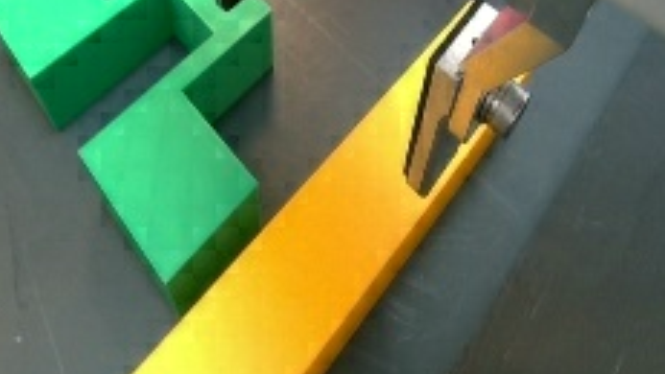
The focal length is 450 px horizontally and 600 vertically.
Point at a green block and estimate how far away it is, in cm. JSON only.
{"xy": [188, 205], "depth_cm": 17.2}
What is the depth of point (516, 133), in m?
0.23
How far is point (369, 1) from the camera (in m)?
0.27
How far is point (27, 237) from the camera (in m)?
0.20
